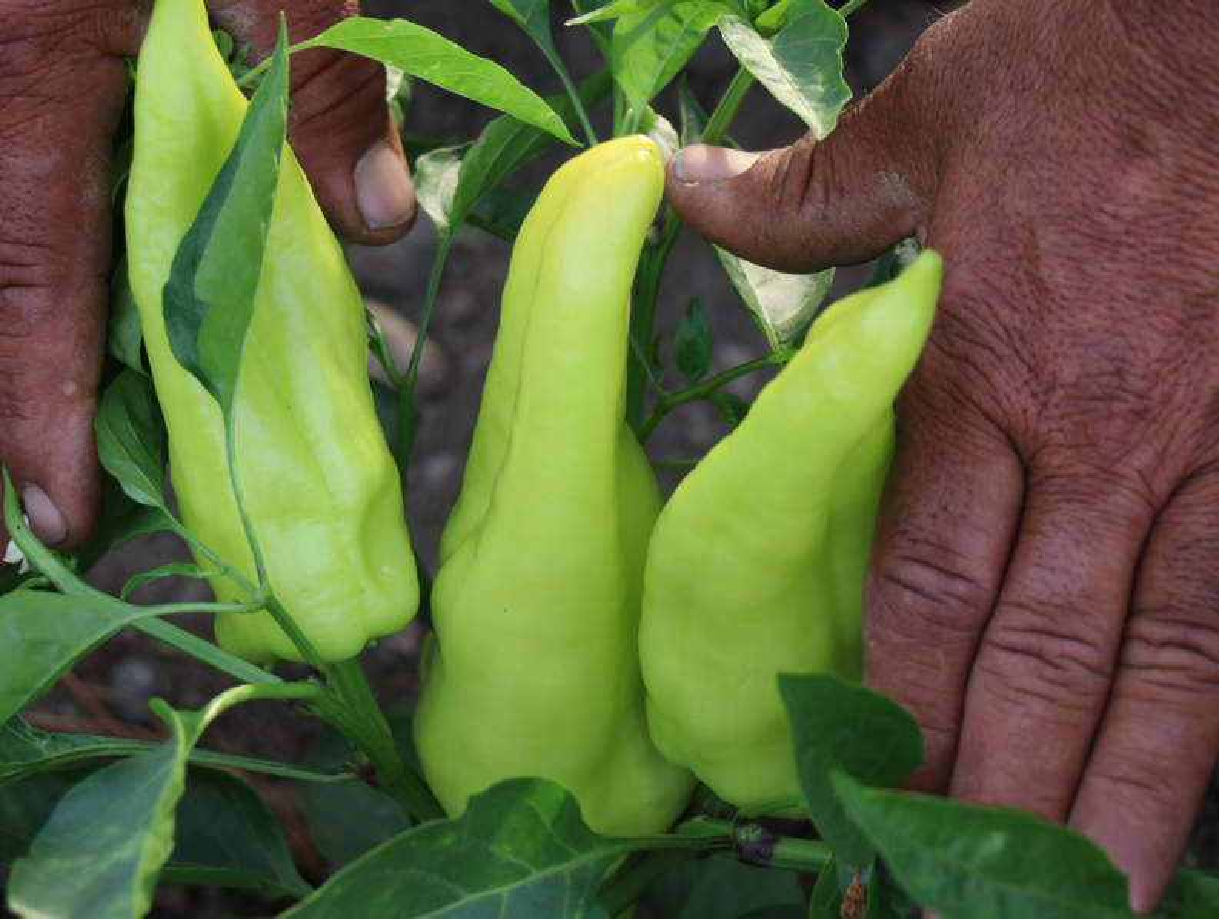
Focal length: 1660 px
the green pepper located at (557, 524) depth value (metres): 0.270
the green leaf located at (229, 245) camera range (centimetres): 24.7
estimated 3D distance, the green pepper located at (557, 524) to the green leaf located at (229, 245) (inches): 2.7
